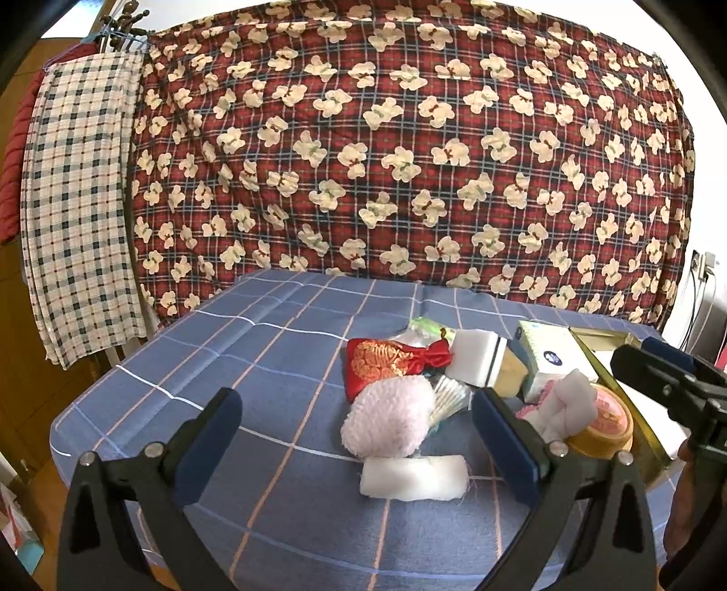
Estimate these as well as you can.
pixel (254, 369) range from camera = 31 cm
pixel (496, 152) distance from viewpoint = 43 cm
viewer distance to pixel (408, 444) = 17 cm
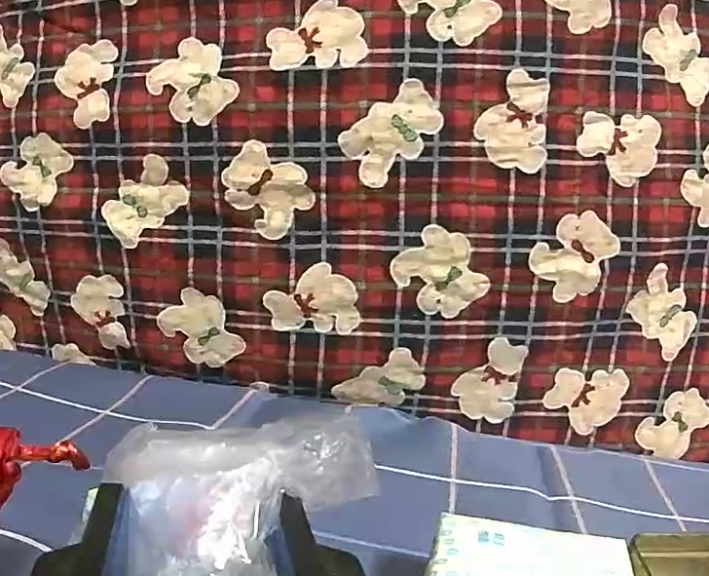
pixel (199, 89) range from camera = 44 cm
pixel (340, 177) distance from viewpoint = 45 cm
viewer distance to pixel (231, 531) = 12 cm
